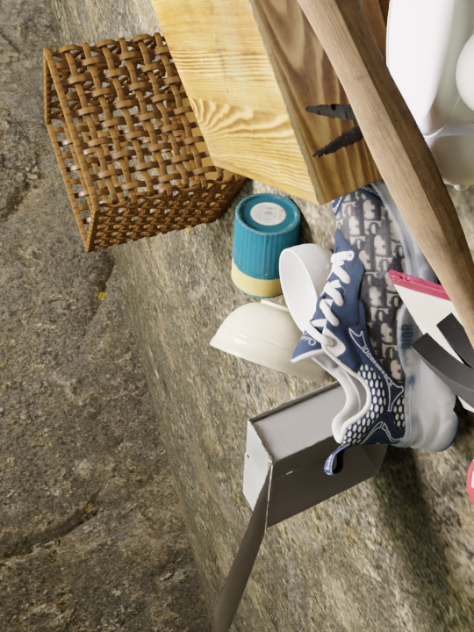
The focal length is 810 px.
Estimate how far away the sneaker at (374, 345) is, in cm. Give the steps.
Edge pixels: (374, 182), (419, 450)
Real size across the line of sight ≈ 24.7 cm
Size in pixels = √((419 - 374)² + (450 - 182)²) = 272 px
Distance = focal length · real size / size in pixels = 810 · 24.7 / 272 = 73.6 cm
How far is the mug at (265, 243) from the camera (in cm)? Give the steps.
Edge pixels: (269, 193), (262, 298)
Real size across the line of sight ≈ 13.1 cm
Size in pixels = √((269 - 262)² + (298 - 193)²) = 105 px
Distance = focal length · real size / size in pixels = 810 · 13.1 / 105 = 101.1 cm
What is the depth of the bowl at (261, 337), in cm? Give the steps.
Edge pixels: (213, 337), (326, 376)
Real size across the line of sight ≈ 15.0 cm
Size in pixels = √((326 - 213)² + (376 - 337)²) = 120 px
Distance = focal length · real size / size in pixels = 810 · 15.0 / 120 = 101.2 cm
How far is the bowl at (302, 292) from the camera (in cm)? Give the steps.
Edge pixels: (309, 243), (301, 331)
Real size across the line of sight ≈ 10.0 cm
Size in pixels = √((309 - 301)² + (331 - 243)²) = 88 px
Distance = focal length · real size / size in pixels = 810 · 10.0 / 88 = 92.0 cm
